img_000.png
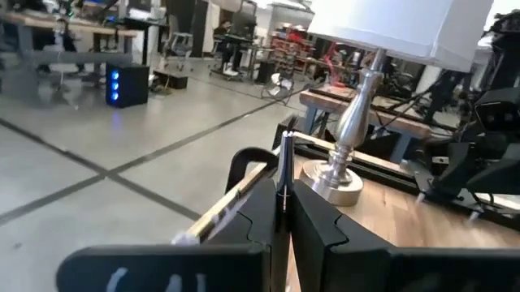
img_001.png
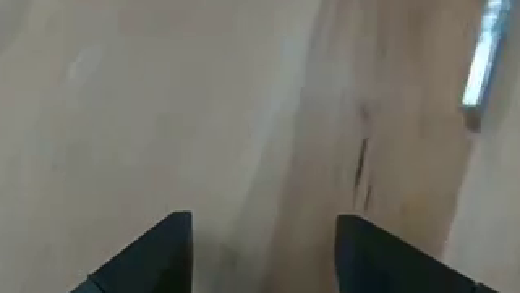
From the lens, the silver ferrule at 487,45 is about 13.1 centimetres away.
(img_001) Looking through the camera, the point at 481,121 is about 12.6 centimetres away.
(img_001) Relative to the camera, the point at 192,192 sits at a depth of 11.7 centimetres.
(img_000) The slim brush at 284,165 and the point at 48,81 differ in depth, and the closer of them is the slim brush at 284,165.
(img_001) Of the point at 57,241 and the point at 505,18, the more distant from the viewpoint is the point at 505,18.
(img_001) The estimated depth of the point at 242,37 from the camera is 12.6 centimetres.
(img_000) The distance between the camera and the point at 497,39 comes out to 51.7 centimetres.
